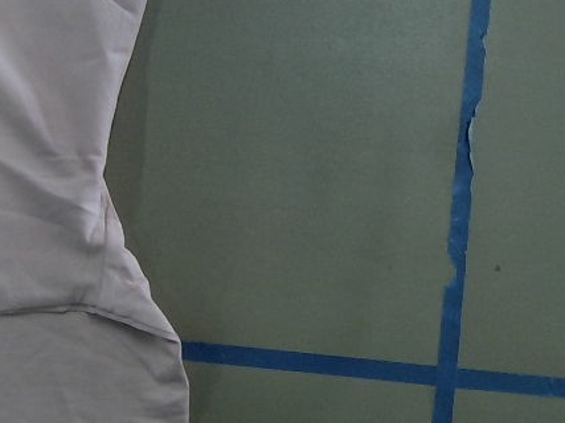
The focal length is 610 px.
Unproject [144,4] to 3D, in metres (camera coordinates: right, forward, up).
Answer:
(-0.071, 0.318, 0.107)

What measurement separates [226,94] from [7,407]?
0.630 feet

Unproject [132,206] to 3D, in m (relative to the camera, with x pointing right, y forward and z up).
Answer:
(-0.076, 0.310, 0.002)

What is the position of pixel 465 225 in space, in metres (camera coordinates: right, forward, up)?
(0.093, 0.314, -0.007)

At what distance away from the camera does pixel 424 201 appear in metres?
0.314

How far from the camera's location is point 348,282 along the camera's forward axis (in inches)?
12.21

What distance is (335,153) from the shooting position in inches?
12.39

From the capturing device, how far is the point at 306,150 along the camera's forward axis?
1.032 ft

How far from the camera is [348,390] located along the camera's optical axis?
30.6 cm

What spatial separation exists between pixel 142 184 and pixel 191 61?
0.068 m

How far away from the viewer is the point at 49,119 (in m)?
0.308

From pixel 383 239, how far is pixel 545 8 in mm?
148

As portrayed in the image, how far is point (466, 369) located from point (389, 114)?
13.5 cm

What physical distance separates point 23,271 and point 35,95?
8.9cm

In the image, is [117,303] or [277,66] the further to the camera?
[277,66]

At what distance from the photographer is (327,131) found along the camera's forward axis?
12.42 inches

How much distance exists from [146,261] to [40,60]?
0.381 feet

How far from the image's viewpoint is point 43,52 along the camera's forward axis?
1.025 ft

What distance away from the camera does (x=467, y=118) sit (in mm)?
318
